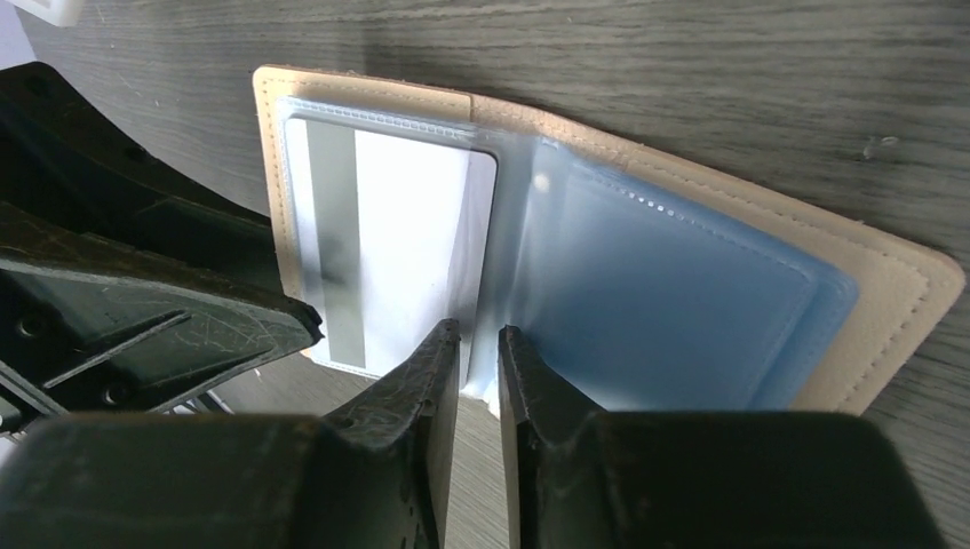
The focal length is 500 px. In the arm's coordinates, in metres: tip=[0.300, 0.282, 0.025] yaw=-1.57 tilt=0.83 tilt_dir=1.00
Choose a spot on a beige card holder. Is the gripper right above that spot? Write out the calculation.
Beige card holder: at (907, 277)
Spot straight below the gripper: (477, 331)
Error right in the picture ≈ 0.089 m
Error up in the picture ≈ 0.046 m
Picture right, in the arm's axes = (cos(yaw), sin(yaw)) = (cos(-1.57), sin(-1.57)) = (0.001, -1.000)
Picture up, in the arm's axes = (-sin(yaw), cos(yaw)) = (1.000, 0.001)
Move = error right × picture right + error up × picture up = 0.089 × (0.001, -1.000) + 0.046 × (1.000, 0.001) = (0.046, -0.089) m
Target = tip + move = (0.300, 0.282) + (0.046, -0.089) = (0.346, 0.193) m
Length of the move = √(0.046² + (-0.089)²) = 0.100 m
Lined up (within 0.02 m)? 0.100 ≥ 0.02, so no
